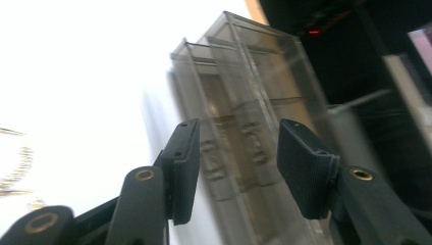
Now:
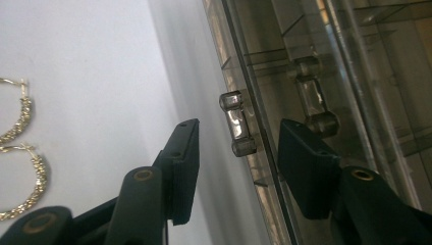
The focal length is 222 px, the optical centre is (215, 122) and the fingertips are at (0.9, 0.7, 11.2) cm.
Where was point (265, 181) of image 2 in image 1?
[228, 197]
